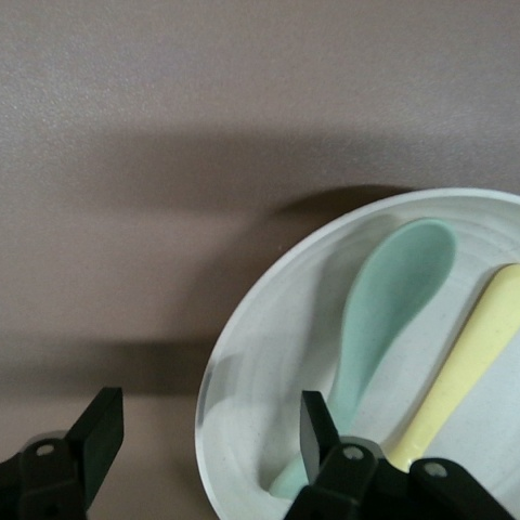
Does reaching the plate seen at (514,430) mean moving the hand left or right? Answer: Right.
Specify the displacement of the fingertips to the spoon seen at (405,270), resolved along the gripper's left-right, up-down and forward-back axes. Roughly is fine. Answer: 8 centimeters to the right / 6 centimeters up / 1 centimeter forward.
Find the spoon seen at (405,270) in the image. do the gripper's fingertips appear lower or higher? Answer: The gripper's fingertips are lower in the image.
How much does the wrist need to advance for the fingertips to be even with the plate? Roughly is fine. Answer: 5 centimeters.
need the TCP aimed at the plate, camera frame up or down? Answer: Down.
